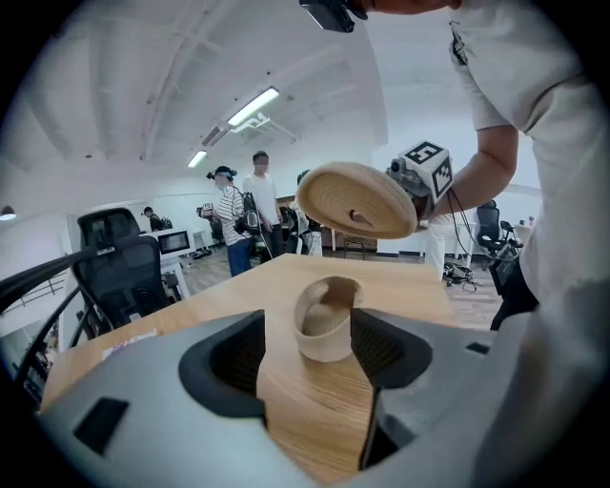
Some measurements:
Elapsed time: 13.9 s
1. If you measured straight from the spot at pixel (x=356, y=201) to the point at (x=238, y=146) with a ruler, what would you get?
Around 16.1 ft.
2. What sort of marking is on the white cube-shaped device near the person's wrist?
It has black-and-white square marker patterns that look like printed codes.
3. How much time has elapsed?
The elapsed time is 13.9 seconds.
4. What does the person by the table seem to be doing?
They seem to be using a hand-held gripper device to handle a round tan woven object above the table.
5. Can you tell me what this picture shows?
A fisheye view from a gripper shows a wooden table with a tan, open container on it, a person holding up a round woven object, and other people and office chairs in a bright white room.
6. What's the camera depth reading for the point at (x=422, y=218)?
0.7 ft, roughly.
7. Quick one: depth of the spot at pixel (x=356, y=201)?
I'd say 0.6 ft.
